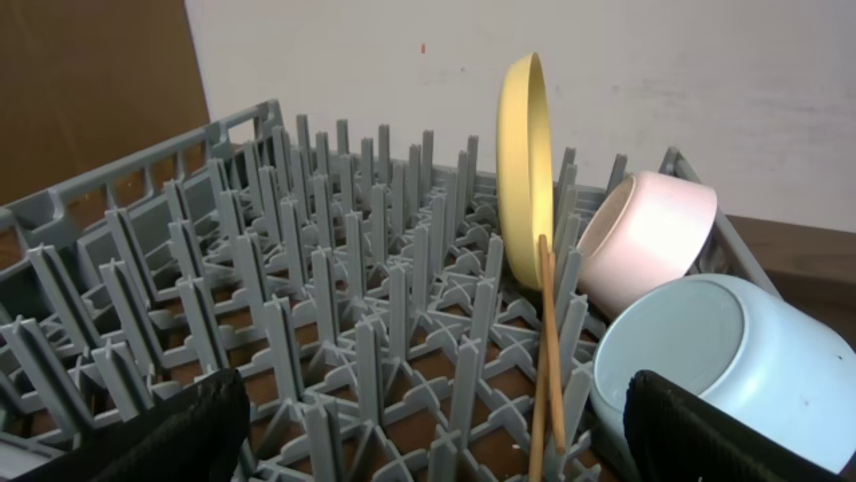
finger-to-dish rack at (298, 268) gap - 11.4 inches
